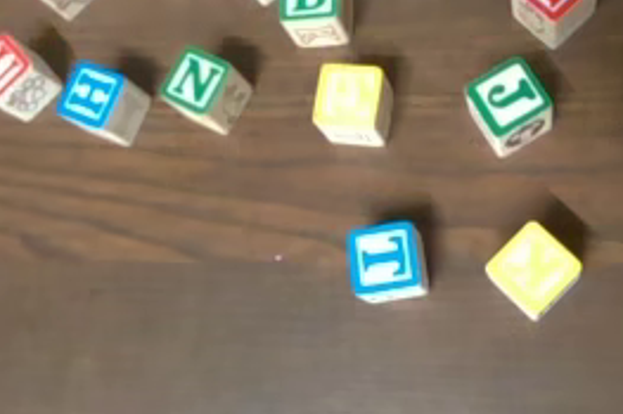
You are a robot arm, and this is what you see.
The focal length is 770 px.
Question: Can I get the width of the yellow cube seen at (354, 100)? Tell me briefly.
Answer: Just about 3.5 cm.

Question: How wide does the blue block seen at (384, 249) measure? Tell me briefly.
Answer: About 3.3 cm, judging by the image.

